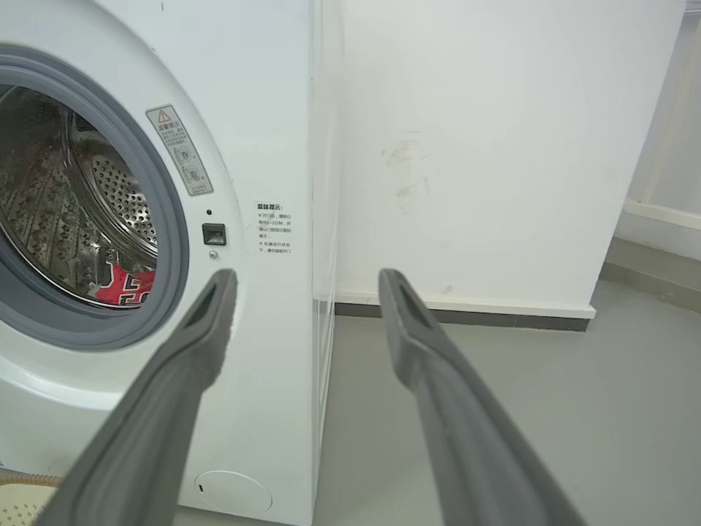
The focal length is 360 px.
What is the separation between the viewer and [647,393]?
0.862 m

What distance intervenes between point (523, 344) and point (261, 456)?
2.558 feet

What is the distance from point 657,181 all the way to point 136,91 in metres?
1.610

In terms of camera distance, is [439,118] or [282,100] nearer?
[282,100]

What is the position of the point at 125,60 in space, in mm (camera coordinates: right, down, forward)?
(-186, -169, 273)

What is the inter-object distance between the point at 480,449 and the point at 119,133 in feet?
1.187

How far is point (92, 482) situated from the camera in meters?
0.050

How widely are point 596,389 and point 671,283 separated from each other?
0.606m

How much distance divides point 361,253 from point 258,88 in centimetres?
73.4

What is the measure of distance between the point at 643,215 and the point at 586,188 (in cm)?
69.8

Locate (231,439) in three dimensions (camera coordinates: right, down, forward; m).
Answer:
(-0.152, 0.226, 0.447)

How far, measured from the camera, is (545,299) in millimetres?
1018

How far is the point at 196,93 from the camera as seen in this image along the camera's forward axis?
269 millimetres

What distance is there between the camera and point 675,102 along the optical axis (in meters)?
1.228

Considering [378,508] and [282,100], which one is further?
[378,508]

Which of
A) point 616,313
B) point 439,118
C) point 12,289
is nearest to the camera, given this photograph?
point 12,289

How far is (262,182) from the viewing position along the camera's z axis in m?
0.299

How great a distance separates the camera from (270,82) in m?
0.266

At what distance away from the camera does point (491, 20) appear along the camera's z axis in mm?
752

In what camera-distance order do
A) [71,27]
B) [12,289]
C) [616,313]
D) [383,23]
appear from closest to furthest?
1. [71,27]
2. [12,289]
3. [383,23]
4. [616,313]

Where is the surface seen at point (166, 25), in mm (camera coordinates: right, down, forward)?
(-137, -179, 249)

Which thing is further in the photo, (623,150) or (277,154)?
(623,150)

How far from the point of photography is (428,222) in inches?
37.08
